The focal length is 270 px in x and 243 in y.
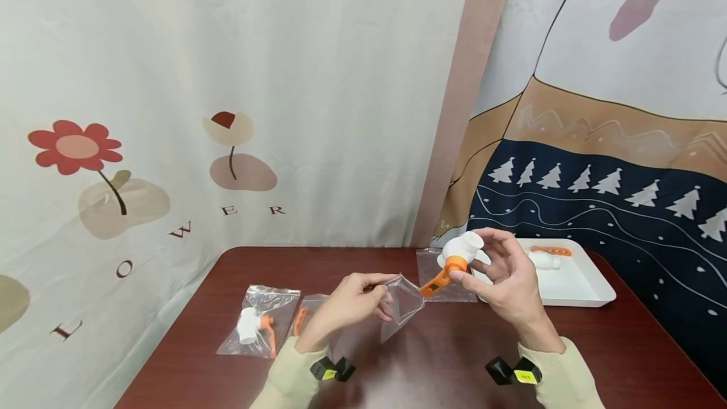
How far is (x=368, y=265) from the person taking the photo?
2.276 feet

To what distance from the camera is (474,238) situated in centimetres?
36.4

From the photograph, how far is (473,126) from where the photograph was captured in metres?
0.494

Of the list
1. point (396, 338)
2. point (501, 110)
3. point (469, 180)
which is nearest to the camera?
point (501, 110)

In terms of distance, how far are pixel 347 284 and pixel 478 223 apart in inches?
16.95

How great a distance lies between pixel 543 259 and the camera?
624 mm

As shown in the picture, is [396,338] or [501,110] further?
[396,338]

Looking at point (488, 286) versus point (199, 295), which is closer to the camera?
point (488, 286)

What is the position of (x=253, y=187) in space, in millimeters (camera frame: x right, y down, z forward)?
(-276, -43, 613)

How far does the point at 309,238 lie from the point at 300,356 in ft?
1.342

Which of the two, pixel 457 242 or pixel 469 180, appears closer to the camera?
pixel 457 242

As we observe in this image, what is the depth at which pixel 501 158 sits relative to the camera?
54.4 centimetres

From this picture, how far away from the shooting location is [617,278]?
0.617m

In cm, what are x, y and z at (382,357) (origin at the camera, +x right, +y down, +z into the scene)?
(1.6, 32.2, 50.6)

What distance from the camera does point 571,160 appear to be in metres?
0.546

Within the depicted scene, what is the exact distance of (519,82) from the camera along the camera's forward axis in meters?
0.445

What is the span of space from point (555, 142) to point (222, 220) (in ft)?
2.528

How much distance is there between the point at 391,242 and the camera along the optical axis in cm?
72.9

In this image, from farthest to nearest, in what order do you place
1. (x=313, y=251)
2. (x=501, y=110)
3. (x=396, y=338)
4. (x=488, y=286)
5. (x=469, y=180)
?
(x=313, y=251), (x=469, y=180), (x=396, y=338), (x=501, y=110), (x=488, y=286)

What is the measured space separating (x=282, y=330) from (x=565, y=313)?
22.54 inches

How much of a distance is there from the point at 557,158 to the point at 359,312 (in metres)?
0.509

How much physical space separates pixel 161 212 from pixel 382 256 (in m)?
0.505

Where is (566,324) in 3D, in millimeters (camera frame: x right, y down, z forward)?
(372, 259, 517)
